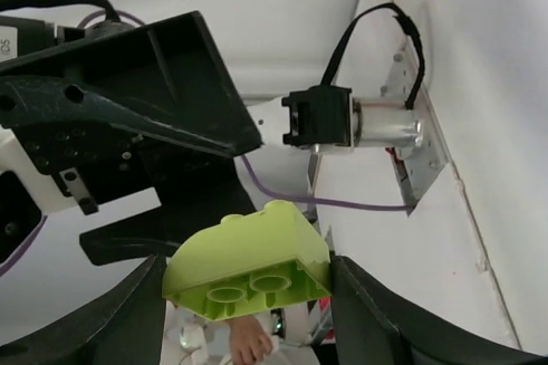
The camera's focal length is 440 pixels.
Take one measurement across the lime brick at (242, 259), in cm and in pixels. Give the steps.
Physical span ≈ 3.5 cm
Endpoints: (231, 214), (255, 313)
Span in the image = √((255 - 231)² + (313 - 214)²) = 102 px
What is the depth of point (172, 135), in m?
0.17
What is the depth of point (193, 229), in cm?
24.1
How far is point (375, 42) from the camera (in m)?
0.69
